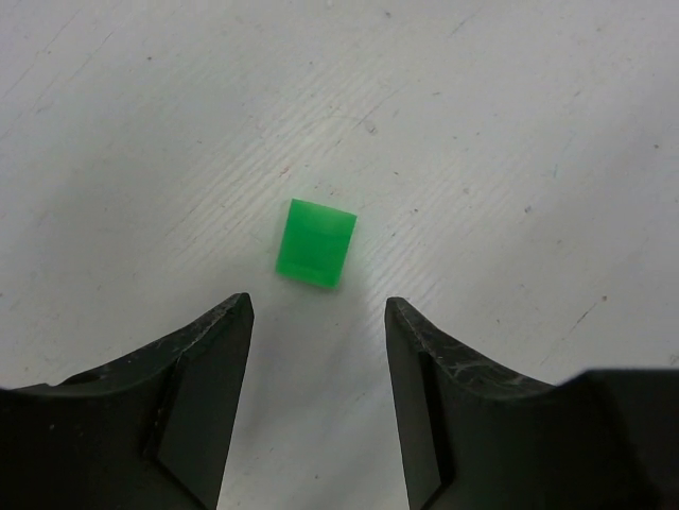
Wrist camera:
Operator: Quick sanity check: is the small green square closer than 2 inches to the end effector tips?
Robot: Yes
